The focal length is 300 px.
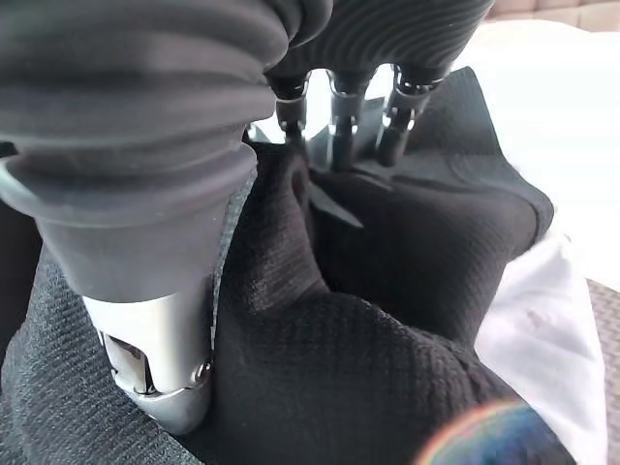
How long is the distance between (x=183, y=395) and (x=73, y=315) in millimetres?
43

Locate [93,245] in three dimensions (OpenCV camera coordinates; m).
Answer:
(-0.036, 0.000, 0.054)

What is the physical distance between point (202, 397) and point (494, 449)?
6.7cm

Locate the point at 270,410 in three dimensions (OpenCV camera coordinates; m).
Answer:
(-0.006, 0.039, 0.074)

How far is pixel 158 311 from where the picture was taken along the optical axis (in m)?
0.06

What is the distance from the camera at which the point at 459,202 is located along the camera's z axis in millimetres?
133

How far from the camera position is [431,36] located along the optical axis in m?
0.08

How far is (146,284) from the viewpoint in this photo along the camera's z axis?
0.06m

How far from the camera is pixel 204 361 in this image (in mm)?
76

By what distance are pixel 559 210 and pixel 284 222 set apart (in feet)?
0.77

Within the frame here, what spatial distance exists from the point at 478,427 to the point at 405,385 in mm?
17

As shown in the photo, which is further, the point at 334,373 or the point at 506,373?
the point at 506,373

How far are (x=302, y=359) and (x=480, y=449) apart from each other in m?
0.04

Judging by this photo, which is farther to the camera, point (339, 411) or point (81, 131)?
point (339, 411)

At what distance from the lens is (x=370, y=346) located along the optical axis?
0.07 m

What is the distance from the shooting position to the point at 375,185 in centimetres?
14.4

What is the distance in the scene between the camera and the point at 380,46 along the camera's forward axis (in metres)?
0.08

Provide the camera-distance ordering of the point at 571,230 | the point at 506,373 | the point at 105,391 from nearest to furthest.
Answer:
1. the point at 105,391
2. the point at 506,373
3. the point at 571,230

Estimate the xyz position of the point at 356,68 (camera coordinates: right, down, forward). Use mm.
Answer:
(17, -50, 87)

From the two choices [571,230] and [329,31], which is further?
[571,230]

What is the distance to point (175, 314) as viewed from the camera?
0.216 ft

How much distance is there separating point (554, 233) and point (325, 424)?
0.522ft

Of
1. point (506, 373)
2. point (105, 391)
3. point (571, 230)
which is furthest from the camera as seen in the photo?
point (571, 230)
